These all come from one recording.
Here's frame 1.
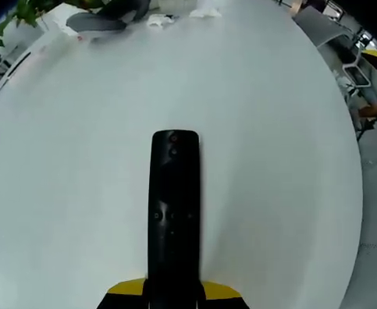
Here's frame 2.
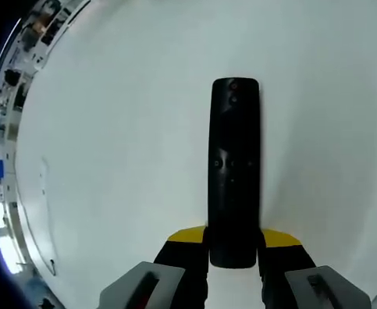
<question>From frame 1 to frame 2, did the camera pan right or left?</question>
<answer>Left.</answer>
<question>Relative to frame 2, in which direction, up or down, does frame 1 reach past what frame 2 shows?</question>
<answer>Up.</answer>
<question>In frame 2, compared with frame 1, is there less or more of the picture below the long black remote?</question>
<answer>More.</answer>
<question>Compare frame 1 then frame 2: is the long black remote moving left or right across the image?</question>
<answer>Right.</answer>
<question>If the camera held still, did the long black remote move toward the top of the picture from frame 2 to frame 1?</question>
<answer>No.</answer>
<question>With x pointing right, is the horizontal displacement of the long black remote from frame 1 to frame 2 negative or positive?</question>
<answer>Positive.</answer>
